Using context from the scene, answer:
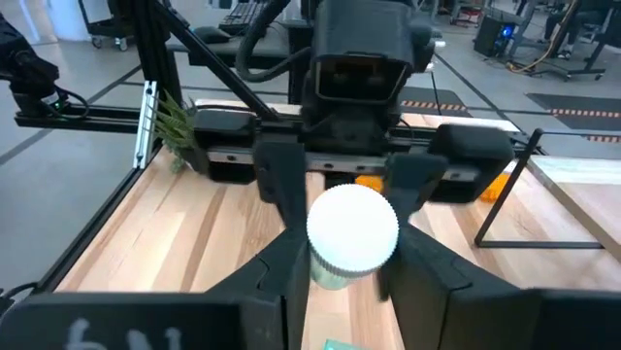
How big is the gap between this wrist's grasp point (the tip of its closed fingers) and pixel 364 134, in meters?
0.091

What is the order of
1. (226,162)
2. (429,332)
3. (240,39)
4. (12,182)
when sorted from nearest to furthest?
(429,332)
(226,162)
(240,39)
(12,182)

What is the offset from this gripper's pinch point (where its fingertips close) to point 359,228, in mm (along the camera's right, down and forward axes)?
(2, -4, -22)

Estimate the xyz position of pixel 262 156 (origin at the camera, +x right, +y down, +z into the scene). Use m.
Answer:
(-0.029, -0.011, 0.174)

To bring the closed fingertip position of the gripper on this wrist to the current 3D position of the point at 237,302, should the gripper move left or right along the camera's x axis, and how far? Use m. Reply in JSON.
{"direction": "left", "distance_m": 0.021}

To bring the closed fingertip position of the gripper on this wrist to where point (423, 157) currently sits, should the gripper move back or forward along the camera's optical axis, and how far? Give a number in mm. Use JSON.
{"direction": "forward", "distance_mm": 60}

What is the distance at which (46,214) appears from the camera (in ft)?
4.889

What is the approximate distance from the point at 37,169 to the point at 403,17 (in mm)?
2262

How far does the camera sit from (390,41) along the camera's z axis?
146 millimetres

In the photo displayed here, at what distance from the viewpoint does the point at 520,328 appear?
0.043 metres

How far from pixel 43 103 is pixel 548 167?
31.40 inches

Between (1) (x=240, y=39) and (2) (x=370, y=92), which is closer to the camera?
(2) (x=370, y=92)

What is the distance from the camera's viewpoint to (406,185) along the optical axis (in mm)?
170

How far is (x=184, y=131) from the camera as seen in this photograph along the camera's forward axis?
0.457 meters

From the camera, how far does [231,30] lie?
0.952 meters

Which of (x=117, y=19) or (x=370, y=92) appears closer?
(x=370, y=92)

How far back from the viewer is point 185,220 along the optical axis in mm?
434

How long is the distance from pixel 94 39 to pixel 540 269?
4.306m

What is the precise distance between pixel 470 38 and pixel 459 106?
287.1 cm

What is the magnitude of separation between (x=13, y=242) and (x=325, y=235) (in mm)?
1836

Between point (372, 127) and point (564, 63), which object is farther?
point (564, 63)

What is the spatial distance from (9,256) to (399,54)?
70.17 inches

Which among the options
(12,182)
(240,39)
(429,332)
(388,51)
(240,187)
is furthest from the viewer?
(12,182)

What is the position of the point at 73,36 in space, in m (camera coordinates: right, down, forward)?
(-2.656, -1.541, 3.413)

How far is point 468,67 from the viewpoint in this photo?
4002 mm

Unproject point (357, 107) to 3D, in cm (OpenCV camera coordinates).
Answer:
(2.5, -4.0, 18.4)

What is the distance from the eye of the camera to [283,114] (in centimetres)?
68.7
